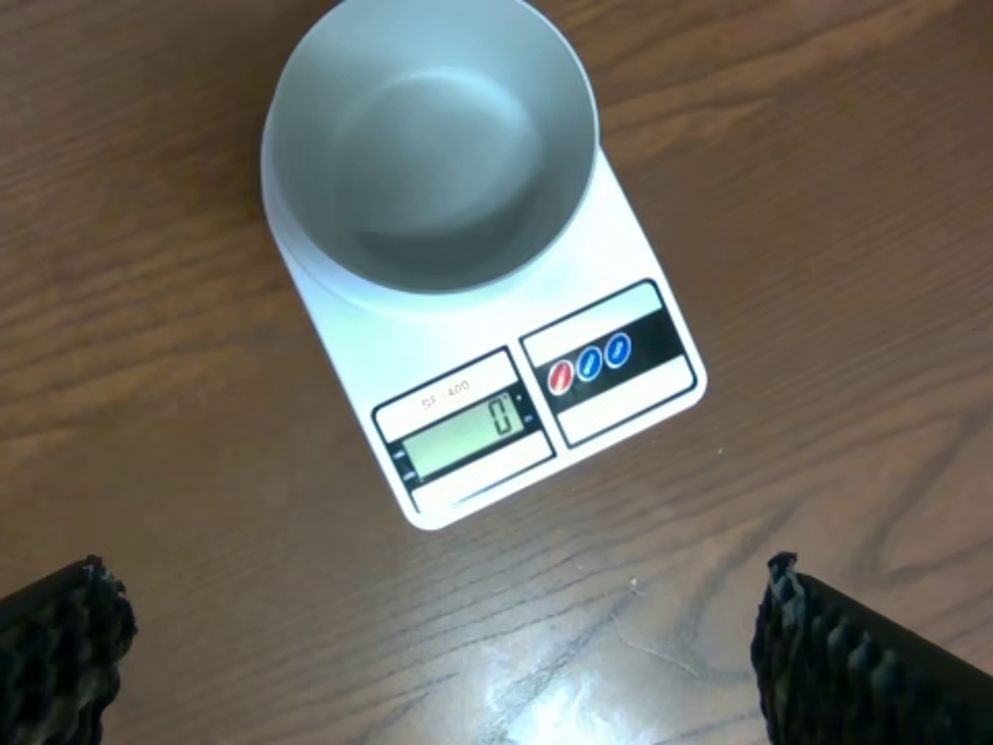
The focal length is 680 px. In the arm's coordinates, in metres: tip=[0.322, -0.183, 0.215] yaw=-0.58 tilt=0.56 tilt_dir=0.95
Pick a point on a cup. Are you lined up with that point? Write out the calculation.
Cup: at (431, 135)
Spot straight below the gripper: (432, 498)
Error right in the image ≈ -0.003 m
Error up in the image ≈ 0.155 m
Image right, in the arm's axes = (cos(yaw), sin(yaw)) = (cos(-0.58), sin(-0.58)) = (0.836, -0.548)
Image up, in the arm's axes = (-sin(yaw), cos(yaw)) = (0.548, 0.836)
Move = error right * image right + error up * image up = -0.003 * (0.836, -0.548) + 0.155 * (0.548, 0.836) = (0.082, 0.131) m
New position = tip + move = (0.322, -0.183) + (0.082, 0.131) = (0.404, -0.052) m
Length of the move = sqrt(0.082^2 + 0.131^2) = 0.155 m
Lined up (within 0.02 m)? 0.155 >= 0.02, so no
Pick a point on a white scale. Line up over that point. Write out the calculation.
White scale: at (505, 375)
Spot straight below the gripper: (432, 498)
Error right in the image ≈ 0.032 m
Error up in the image ≈ 0.055 m
Image right, in the arm's axes = (cos(yaw), sin(yaw)) = (cos(-0.58), sin(-0.58)) = (0.836, -0.548)
Image up, in the arm's axes = (-sin(yaw), cos(yaw)) = (0.548, 0.836)
Move = error right * image right + error up * image up = 0.032 * (0.836, -0.548) + 0.055 * (0.548, 0.836) = (0.057, 0.028) m
New position = tip + move = (0.322, -0.183) + (0.057, 0.028) = (0.379, -0.155) m
Length of the move = sqrt(0.057^2 + 0.028^2) = 0.064 m
Lined up already (within 0.02 m)? 0.064 >= 0.02, so no
